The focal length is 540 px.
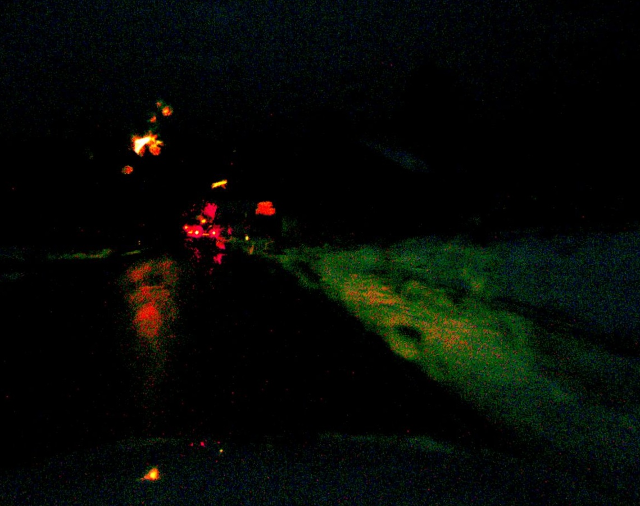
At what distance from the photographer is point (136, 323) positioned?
825 cm

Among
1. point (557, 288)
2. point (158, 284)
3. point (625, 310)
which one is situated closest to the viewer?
point (625, 310)

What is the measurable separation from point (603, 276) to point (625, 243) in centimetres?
719

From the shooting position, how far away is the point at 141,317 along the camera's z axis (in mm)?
8825

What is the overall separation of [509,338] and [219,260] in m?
17.7

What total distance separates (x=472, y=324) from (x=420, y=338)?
82 centimetres

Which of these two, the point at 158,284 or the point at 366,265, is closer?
the point at 158,284

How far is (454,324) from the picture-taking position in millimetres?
7480

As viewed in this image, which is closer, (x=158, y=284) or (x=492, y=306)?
(x=492, y=306)

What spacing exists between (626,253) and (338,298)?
30.7 ft

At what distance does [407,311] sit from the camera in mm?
8888

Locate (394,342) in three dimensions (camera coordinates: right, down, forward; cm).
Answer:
(90, 110, 708)

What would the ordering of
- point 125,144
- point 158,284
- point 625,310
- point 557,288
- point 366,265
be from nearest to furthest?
point 625,310
point 557,288
point 158,284
point 366,265
point 125,144

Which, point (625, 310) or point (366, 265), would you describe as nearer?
point (625, 310)

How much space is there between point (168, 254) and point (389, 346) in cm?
2219

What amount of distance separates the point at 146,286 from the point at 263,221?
1777 centimetres

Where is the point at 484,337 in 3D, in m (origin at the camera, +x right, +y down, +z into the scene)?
(1.89, 0.97, 6.73)

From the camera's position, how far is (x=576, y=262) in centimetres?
1488

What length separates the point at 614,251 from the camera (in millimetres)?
16223

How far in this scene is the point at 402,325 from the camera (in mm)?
7891

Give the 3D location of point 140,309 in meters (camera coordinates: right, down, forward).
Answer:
(-3.32, 1.02, 9.80)

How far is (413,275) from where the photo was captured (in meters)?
13.4

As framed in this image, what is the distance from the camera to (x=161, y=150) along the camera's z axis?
5123 cm
